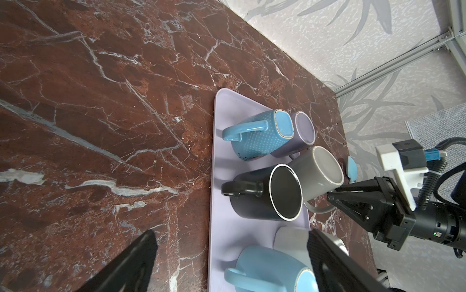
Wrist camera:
From the wrist camera's view, on which side of the gripper, left or right, could another object sit while sharing the lilac mug seen at (303, 139)'s side? Return JSON. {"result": "right"}
Suppose a haze effect is added that grows stronger toward the top of the picture; which of the black mug seen at (264, 193) or the lilac mug seen at (303, 139) looks hazier? Return JSON. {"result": "the lilac mug"}
Gust hitting the white mug seen at (316, 167) on its centre-facing side: would it move left or right in the photo? Return JSON. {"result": "right"}
To open up the sideways distance to the black mug seen at (264, 193), should the arm shift right or left as seen by the wrist camera? Return JSON. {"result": "left"}
Does a rightward nudge carry the white mug seen at (316, 167) toward the centre or away from the centre of the image? Return JSON. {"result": "away from the centre"}
A list sorted from nearest to farthest from the camera puts the black mug seen at (264, 193) before the lilac mug seen at (303, 139). Is that order correct or wrong? Return JSON. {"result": "correct"}
